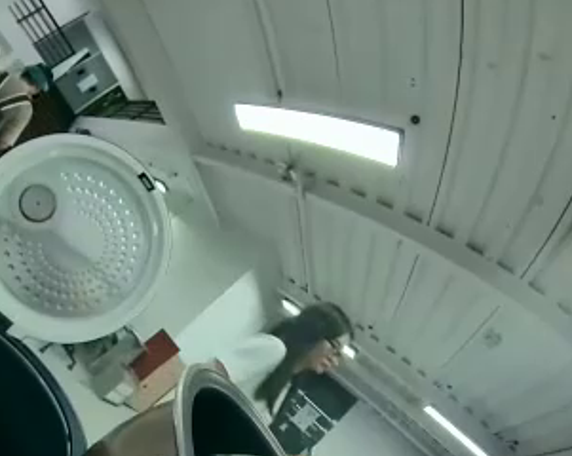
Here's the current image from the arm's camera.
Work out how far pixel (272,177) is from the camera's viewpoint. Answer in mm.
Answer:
2831 mm.
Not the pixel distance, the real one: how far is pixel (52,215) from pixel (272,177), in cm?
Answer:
259.6 cm.
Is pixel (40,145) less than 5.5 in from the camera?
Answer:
No.
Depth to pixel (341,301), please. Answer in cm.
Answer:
368.7 cm.
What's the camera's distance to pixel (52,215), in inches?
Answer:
10.9 in.
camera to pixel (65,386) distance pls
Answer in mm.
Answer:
1680 mm.
